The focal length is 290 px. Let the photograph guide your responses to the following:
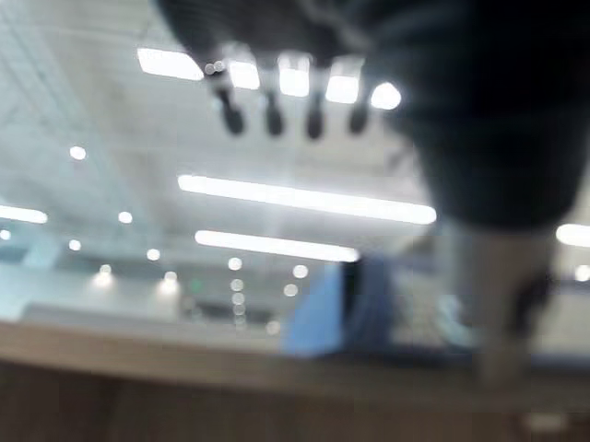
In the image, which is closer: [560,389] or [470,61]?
[470,61]

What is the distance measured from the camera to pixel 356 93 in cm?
15.4

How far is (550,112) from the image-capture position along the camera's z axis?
0.249ft

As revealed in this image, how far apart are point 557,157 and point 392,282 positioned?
83mm

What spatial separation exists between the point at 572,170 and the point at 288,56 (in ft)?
0.303

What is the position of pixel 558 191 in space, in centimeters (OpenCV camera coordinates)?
(8.0, -1.5, 9.0)

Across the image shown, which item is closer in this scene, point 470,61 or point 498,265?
point 470,61

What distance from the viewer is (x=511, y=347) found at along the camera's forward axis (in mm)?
142

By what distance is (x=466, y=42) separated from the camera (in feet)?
0.227

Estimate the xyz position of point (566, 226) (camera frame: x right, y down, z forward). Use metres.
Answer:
(0.096, -0.004, 0.105)

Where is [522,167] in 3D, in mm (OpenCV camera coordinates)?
(65, -21, 86)

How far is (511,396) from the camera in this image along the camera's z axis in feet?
0.520

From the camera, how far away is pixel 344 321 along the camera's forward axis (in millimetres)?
144

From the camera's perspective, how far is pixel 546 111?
7.6cm

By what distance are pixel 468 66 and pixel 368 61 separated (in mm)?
28

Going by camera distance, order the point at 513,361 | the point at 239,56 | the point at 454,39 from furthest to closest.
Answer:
the point at 513,361 > the point at 239,56 > the point at 454,39

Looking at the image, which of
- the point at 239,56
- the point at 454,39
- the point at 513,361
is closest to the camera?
the point at 454,39

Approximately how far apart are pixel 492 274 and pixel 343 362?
0.287 ft

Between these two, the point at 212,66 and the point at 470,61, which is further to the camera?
the point at 212,66

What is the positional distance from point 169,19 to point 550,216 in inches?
5.21

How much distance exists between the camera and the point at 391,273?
14.6 cm

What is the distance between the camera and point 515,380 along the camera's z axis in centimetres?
16.0
